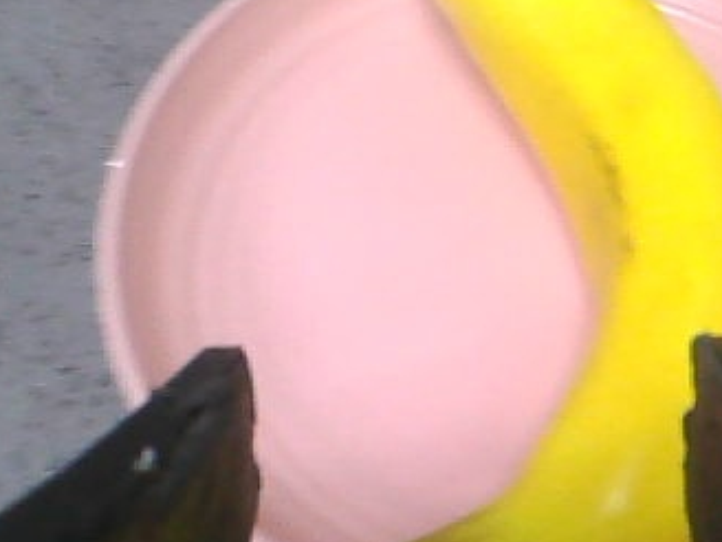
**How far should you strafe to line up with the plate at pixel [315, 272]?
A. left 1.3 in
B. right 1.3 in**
A

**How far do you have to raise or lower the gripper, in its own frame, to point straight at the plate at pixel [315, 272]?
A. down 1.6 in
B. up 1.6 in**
A

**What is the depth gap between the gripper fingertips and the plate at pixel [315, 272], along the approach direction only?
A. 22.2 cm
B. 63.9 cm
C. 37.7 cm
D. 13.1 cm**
D

